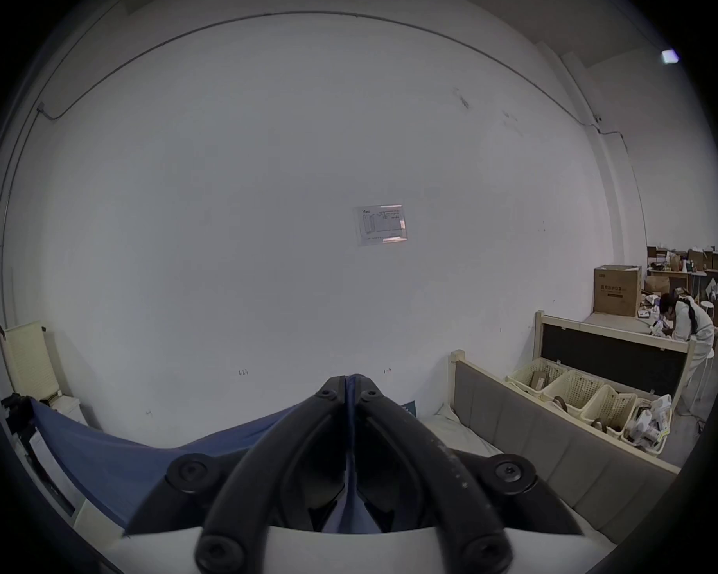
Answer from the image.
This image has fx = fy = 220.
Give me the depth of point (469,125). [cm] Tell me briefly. Point (469,125) sits 99.8 cm from the camera.
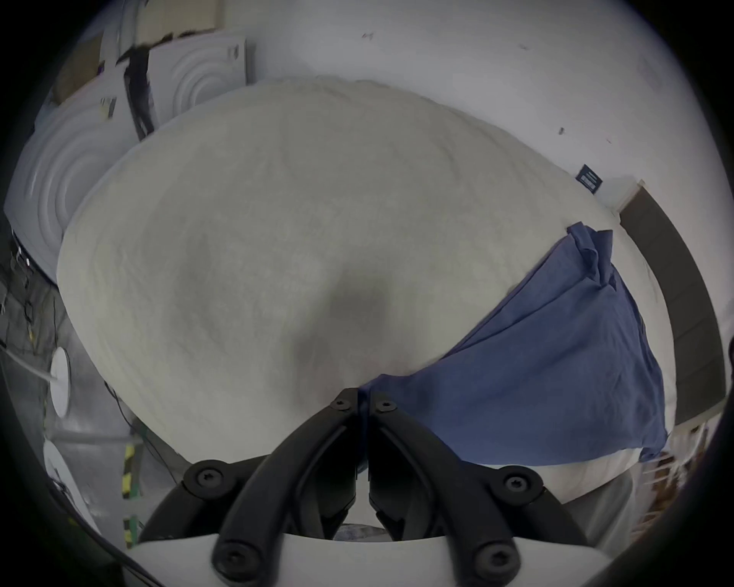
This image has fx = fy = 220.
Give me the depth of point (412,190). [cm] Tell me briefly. Point (412,190) sits 23.4 cm from the camera.
